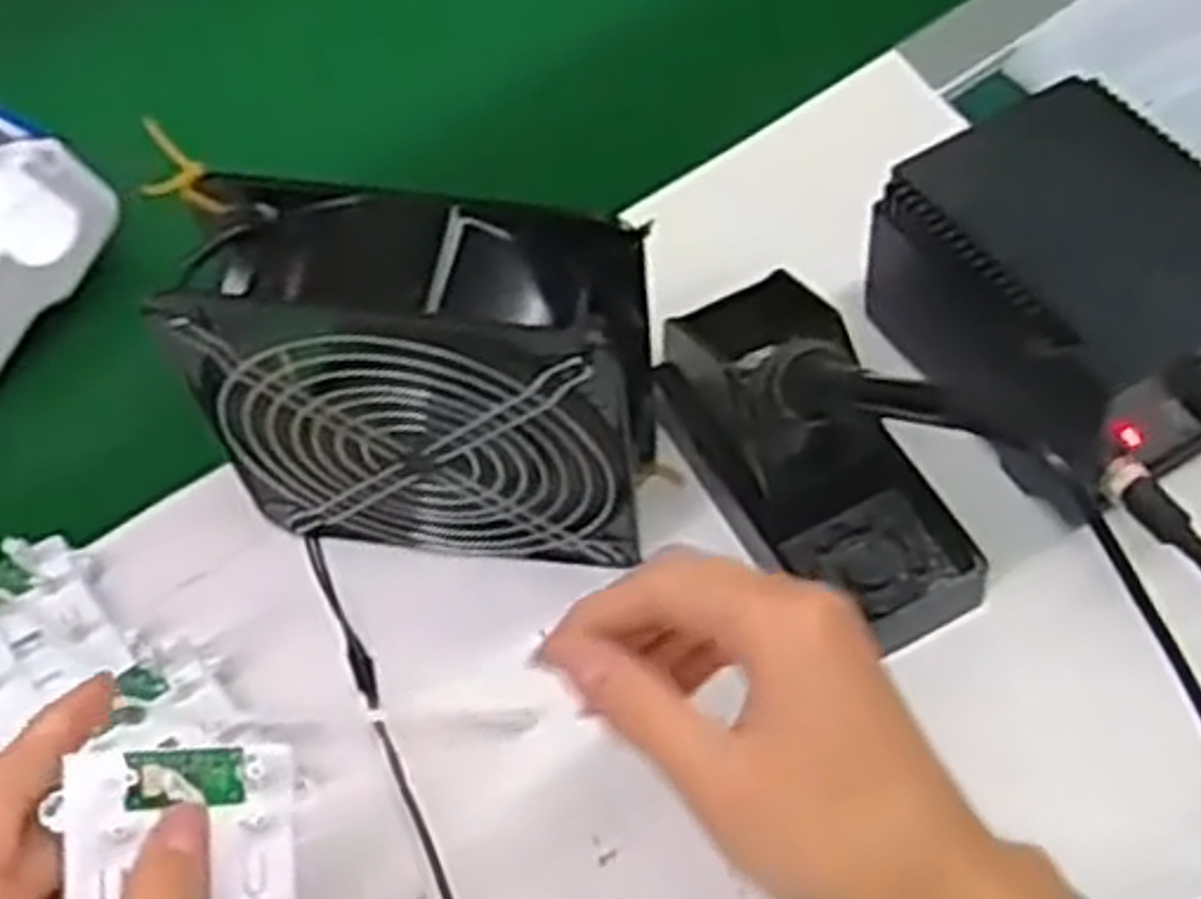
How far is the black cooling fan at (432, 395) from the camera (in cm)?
48.5
